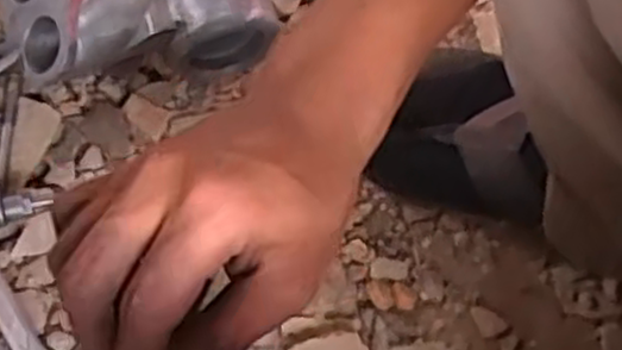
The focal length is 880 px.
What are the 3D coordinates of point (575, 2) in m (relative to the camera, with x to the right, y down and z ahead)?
(0.090, -0.061, 0.324)

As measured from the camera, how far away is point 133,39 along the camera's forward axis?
52.6 centimetres

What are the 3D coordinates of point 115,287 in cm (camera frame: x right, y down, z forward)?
(-6.6, 3.8, 29.6)

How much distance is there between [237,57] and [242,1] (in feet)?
0.169

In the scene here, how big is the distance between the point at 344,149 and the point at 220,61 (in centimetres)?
23.5

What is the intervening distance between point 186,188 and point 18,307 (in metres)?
0.252

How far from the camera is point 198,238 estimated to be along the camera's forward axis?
0.945 feet

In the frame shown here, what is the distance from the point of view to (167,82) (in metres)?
0.570

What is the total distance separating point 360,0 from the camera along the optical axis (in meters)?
0.353

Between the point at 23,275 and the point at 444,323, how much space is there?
0.249 meters

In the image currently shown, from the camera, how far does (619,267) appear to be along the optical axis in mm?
497

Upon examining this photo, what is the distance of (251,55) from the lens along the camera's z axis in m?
0.561

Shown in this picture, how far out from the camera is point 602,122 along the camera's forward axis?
14.39 inches

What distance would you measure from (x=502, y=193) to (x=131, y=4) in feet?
0.806

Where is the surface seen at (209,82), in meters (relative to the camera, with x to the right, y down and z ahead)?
(-0.066, -0.061, 0.575)

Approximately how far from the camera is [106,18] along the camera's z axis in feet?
1.720

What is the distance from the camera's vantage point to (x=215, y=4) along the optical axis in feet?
1.675
